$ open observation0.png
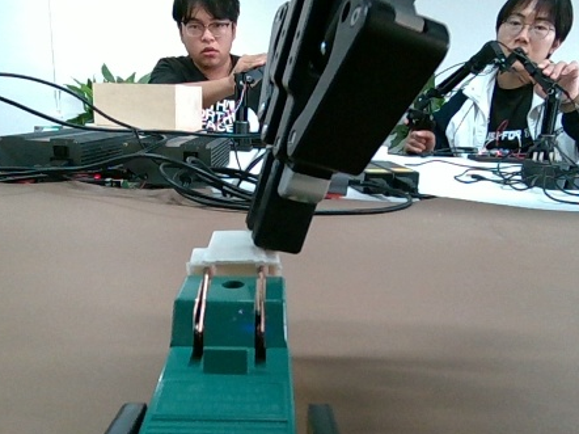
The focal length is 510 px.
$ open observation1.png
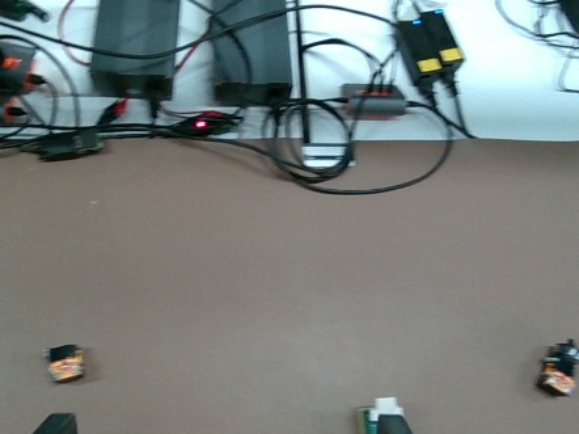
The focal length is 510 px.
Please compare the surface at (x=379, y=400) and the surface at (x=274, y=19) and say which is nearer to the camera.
The surface at (x=379, y=400), I think.
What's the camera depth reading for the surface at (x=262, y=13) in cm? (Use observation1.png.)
About 80.4 centimetres.
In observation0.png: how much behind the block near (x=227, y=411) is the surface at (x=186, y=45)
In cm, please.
I'd say 161.4 centimetres.
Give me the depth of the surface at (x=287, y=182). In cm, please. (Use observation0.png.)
Roughly 20.1 centimetres.
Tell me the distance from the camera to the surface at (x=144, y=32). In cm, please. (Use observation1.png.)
The camera is 76.4 centimetres from the surface at (x=144, y=32).
